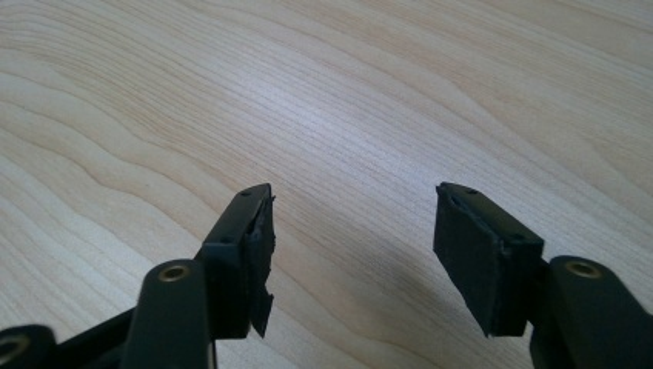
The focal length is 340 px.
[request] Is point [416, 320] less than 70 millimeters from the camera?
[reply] no
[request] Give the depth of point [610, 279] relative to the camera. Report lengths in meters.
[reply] 0.061
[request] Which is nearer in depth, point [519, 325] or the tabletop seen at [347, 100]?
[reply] point [519, 325]
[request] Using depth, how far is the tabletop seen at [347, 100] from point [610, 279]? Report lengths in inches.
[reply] 4.7
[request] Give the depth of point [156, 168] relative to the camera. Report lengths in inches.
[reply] 6.1
